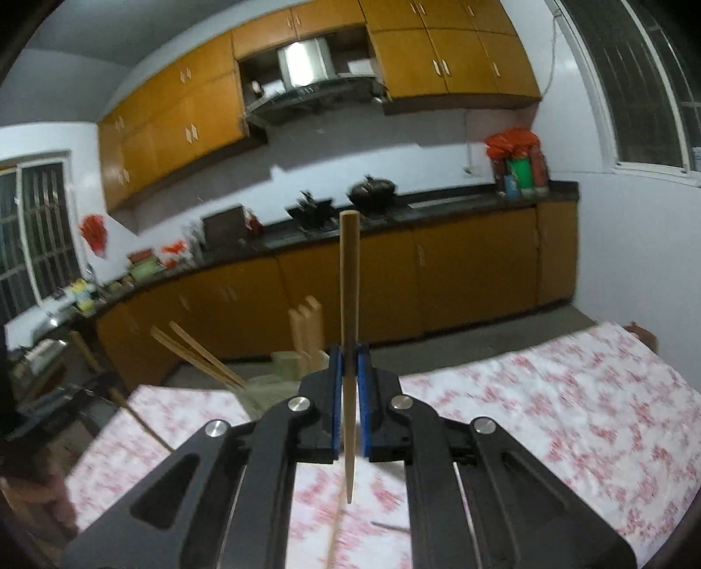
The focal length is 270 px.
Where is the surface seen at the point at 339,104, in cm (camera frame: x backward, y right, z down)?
(-158.7, -6.7, -127.2)

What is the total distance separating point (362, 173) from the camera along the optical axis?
1829mm

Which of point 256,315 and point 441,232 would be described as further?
point 256,315

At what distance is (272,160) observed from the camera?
1835 mm

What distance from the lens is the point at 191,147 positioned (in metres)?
1.46

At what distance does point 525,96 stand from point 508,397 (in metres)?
1.94

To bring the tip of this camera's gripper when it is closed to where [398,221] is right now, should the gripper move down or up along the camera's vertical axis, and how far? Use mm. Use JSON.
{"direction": "up", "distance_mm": 373}

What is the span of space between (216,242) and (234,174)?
0.57 m

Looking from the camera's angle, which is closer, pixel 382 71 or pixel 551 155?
pixel 382 71

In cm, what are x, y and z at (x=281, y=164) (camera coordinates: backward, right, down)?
(-184.1, -50.7, -91.4)

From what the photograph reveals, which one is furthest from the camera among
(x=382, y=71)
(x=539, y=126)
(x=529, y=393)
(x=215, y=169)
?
(x=215, y=169)

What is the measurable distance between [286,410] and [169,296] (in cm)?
201.9

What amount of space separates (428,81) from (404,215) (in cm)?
90.1

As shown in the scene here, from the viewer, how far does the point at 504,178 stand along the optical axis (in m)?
1.53

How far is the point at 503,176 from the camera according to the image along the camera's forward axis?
159.9cm

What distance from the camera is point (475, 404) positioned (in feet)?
1.19

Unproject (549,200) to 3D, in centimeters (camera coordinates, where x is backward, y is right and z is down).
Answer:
(-123.4, 120.9, -51.3)

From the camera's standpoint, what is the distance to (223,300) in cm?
160.6

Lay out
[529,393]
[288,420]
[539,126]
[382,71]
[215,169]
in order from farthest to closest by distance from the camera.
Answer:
[215,169] → [539,126] → [382,71] → [529,393] → [288,420]

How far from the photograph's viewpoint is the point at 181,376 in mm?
1736

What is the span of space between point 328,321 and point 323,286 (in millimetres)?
223

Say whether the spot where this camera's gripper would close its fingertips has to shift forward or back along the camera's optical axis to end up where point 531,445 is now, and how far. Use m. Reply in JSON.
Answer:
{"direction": "forward", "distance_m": 0.124}

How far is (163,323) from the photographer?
5.671 ft

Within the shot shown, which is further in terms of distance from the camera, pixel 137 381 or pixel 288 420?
pixel 137 381

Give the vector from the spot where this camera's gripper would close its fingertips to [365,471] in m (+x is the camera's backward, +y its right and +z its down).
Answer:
(-0.170, 0.021, 0.213)

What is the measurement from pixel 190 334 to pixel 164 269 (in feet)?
2.00

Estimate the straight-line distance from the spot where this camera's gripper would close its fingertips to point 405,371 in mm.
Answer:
1386
